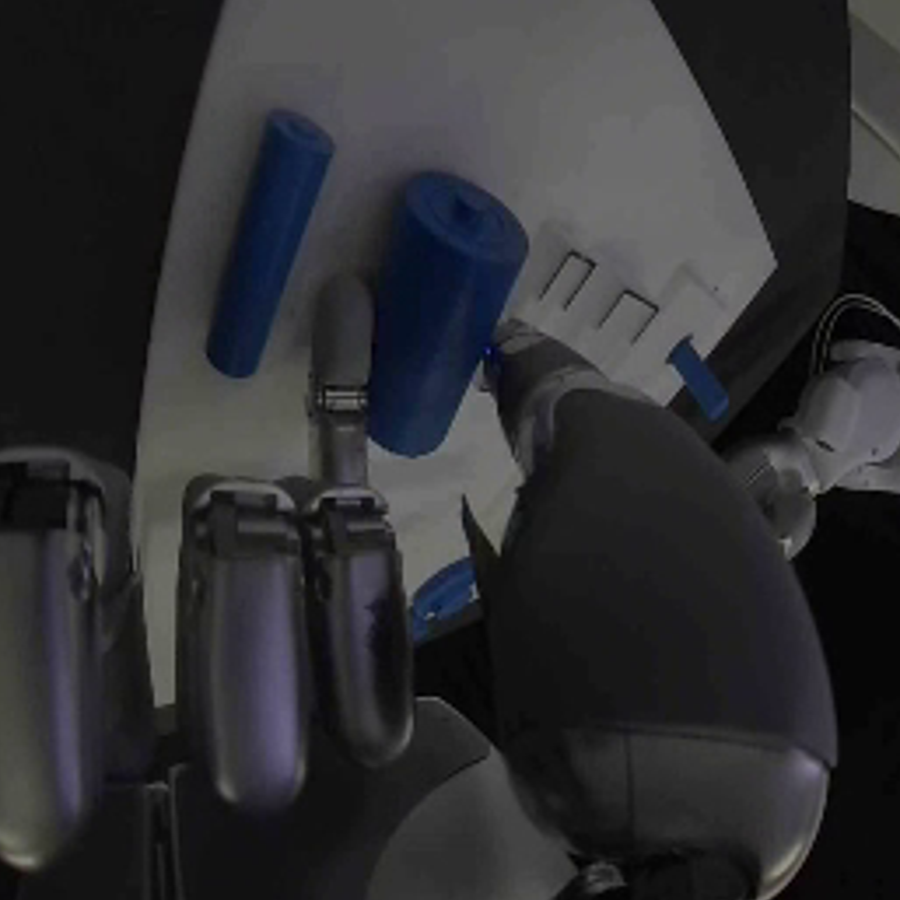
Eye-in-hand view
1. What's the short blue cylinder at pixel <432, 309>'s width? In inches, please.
Around 1.2 in
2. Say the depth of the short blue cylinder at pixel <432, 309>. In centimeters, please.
Around 10.6 cm
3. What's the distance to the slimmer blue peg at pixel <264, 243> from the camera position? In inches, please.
Around 3.4 in
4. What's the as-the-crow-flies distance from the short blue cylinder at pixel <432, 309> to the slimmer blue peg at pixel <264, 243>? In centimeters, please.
Around 3.9 cm
